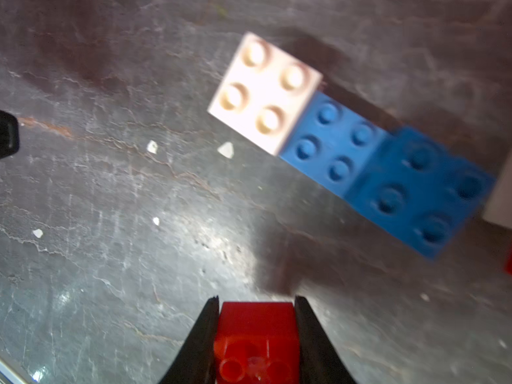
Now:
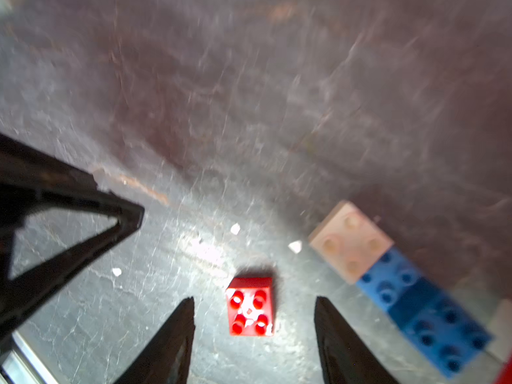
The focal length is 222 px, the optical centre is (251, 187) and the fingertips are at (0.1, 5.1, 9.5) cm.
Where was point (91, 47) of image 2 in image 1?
out of view
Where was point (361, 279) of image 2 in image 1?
[294, 152]
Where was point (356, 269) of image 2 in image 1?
[274, 128]
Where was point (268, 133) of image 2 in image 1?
[167, 8]
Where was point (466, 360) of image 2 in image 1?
[453, 224]
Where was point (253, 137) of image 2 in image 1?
[150, 19]
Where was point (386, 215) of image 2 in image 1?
[333, 73]
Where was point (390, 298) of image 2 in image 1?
[344, 175]
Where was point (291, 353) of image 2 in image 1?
[243, 285]
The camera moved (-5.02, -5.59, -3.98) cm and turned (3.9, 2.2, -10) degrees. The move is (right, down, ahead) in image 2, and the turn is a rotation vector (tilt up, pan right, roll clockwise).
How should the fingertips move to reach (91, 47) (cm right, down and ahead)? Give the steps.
In image 1: out of view, so can't triangulate
Depth ≈ 20.2 cm
Right of the camera ≈ -14.6 cm
Down from the camera ≈ -11.9 cm
Offset = (right, down, depth) − fingertips = (-14.6, -11.9, 20.2) − (0.1, 5.1, 9.5) = (-14.7, -17.0, 10.7) cm
If I closed now, would that point be between the fingertips? no
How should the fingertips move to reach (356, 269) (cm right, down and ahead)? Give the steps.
In image 1: (274, 128)
Lens distortion: small
With the camera's turn undone = (274, 128) rotated by (-3.9, -2.2, 10) degrees = (274, 148)
Disparity in y = 148 − 269 = -121 px
Pixels from centre = 148 − 187 = -39 px
Depth = (focal length × move down − pixels from centre × move ahead) / disparity = (222 × (-5.59) − (-39) × (-3.98)) / (-121) = (-1240.98 − 155.22) / (-121) = -1396.2 / (-121) = 11.5 cm
Right of the camera ≈ 5.5 cm
Down from the camera ≈ 4.0 cm
Offset = (right, down, depth) − fingertips = (5.5, 4.0, 11.5) − (0.1, 5.1, 9.5) = (5.4, -1.1, 2.0) cm
If I closed now, would that point be between the fingertips? no
